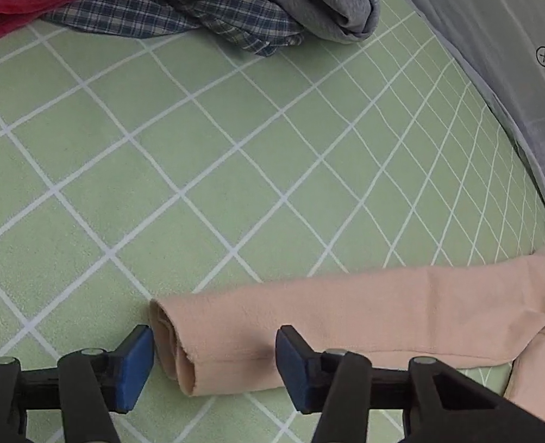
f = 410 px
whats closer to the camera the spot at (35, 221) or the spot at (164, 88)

spot at (35, 221)

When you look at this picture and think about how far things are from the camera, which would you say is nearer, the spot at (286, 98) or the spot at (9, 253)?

spot at (9, 253)

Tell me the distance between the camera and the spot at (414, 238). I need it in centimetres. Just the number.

28.3

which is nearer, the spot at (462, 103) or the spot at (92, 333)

spot at (92, 333)

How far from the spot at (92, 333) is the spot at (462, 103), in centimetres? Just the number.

45.6

